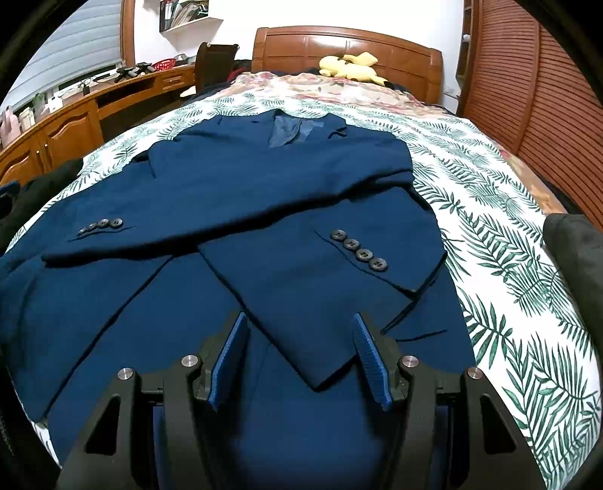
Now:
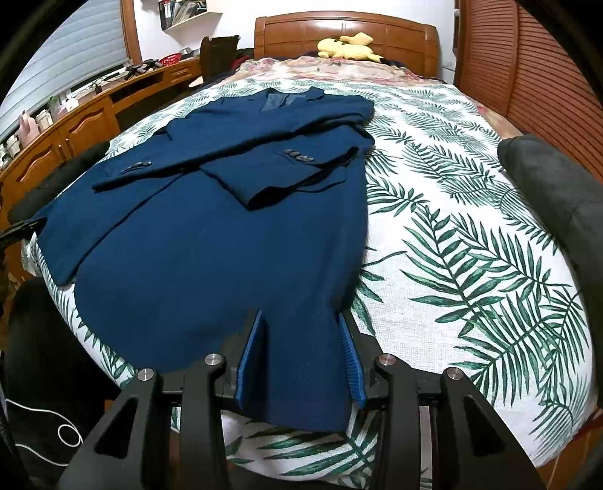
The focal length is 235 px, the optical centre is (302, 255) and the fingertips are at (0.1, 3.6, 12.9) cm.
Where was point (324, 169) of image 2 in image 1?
[414, 299]
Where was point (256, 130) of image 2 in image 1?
[282, 186]
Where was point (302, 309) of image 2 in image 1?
out of view
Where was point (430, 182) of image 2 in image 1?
[496, 280]
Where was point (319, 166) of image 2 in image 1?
[408, 293]
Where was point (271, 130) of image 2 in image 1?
[308, 191]
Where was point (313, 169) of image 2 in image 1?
[399, 295]
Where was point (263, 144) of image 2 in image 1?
[296, 214]
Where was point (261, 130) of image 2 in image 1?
[292, 190]
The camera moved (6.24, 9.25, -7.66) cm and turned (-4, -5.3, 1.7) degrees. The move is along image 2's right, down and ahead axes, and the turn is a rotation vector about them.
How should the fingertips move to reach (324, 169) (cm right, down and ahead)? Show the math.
In image 1: (414, 299)
Lens distortion: small
With the camera's turn undone = (414, 299) rotated by (4, 5.3, -1.7) degrees = (442, 280)
Disparity in x = 442 - 324 = 118 px
Pixels from centre = 442 - 302 = 140 px
Depth = (focal length * move right - pixels from centre * move ahead) / disparity = (235 * 6.24 - 140 * (-7.66)) / 118 = (1466.4 - (-1072.4)) / 118 = 2538.8 / 118 = 21.5 cm
Right of the camera ~ 2.1 cm
Down from the camera ~ -8.2 cm
Offset = (right, down, depth) - fingertips = (2.1, -8.2, 21.5) - (0.1, 3.6, 12.9) = (2.0, -11.8, 8.6) cm
Would closing now pinch that exact spot? no
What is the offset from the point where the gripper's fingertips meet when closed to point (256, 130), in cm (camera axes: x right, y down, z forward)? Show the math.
In image 1: (282, 186)
Lens distortion: too large to triangulate
Depth by eye ~ 28.5 cm
Right of the camera ~ -6.4 cm
Down from the camera ~ -17.2 cm
Offset = (right, down, depth) - fingertips = (-6.4, -17.2, 28.5) - (0.1, 3.6, 12.9) = (-6.5, -20.8, 15.6) cm
Would closing now pinch that exact spot? no
